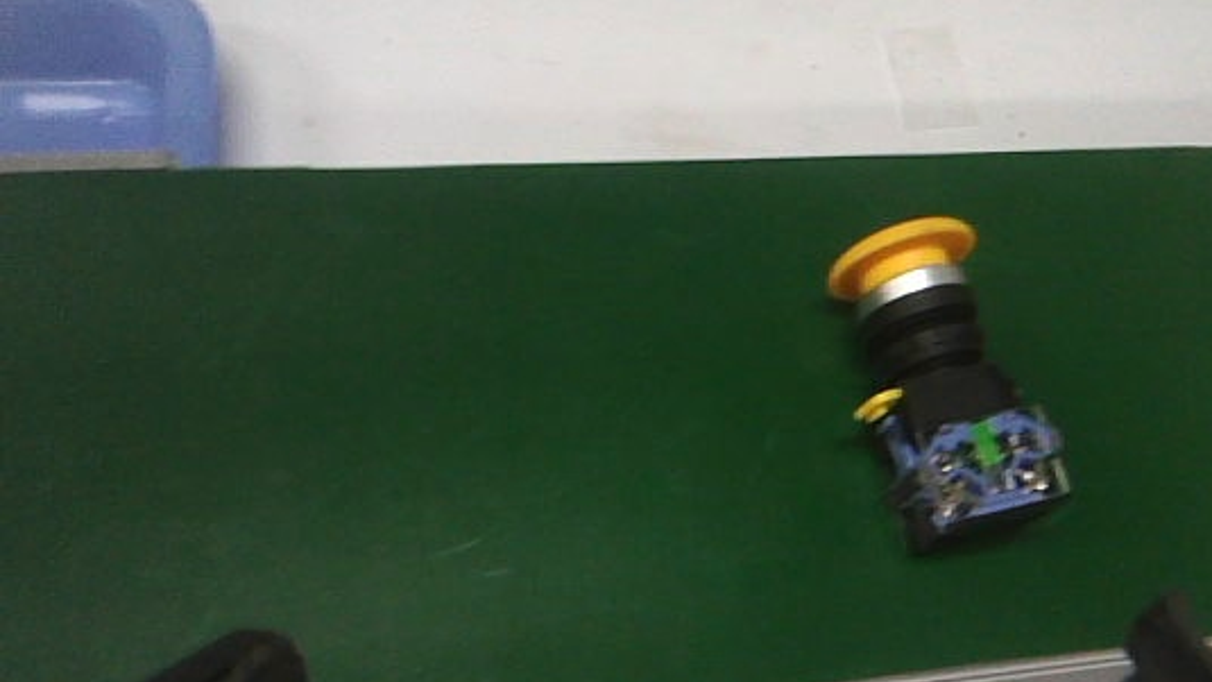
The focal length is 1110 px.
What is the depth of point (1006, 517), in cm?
27.3
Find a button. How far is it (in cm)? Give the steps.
Location: (950, 395)
Edge pixels: (879, 229), (998, 526)
Apparent span = sqrt((998 - 879)**2 + (526 - 229)**2) = 320 px
True span ~ 8.2 cm
Depth = focal length * true span / apparent span = 1110 * 8.2 / 320 = 28.4 cm
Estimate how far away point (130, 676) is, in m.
0.239
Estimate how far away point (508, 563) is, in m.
0.262
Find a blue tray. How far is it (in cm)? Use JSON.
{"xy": [91, 64], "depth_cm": 35.8}
